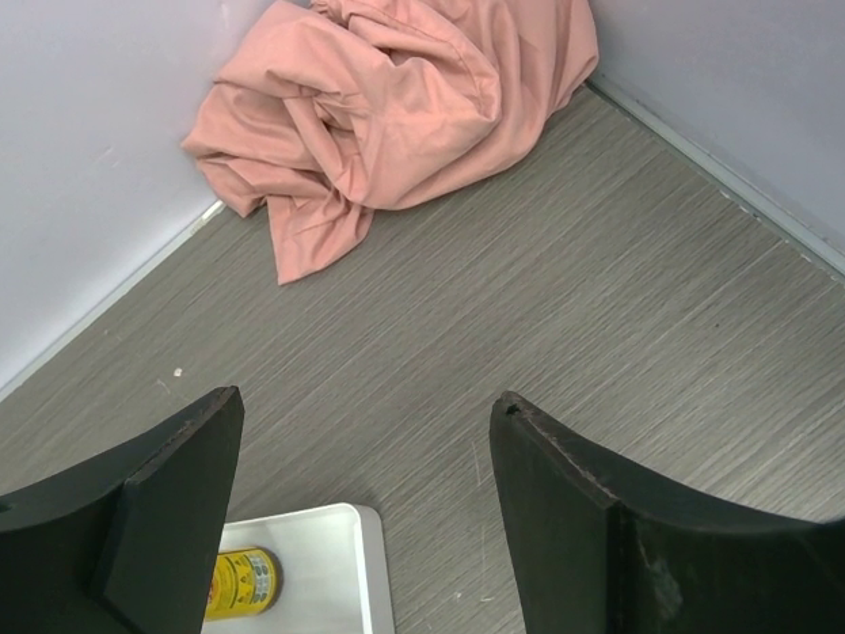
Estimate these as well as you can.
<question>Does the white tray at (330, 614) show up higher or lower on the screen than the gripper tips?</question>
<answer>Lower</answer>
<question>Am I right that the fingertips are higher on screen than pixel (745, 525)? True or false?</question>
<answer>True</answer>
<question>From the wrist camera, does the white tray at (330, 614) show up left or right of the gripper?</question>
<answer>Left</answer>
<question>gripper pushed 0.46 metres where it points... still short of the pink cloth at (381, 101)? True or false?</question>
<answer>False</answer>
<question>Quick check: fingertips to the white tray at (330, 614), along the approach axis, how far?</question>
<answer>2.3 centimetres</answer>
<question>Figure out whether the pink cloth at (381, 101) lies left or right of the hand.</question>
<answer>Right</answer>
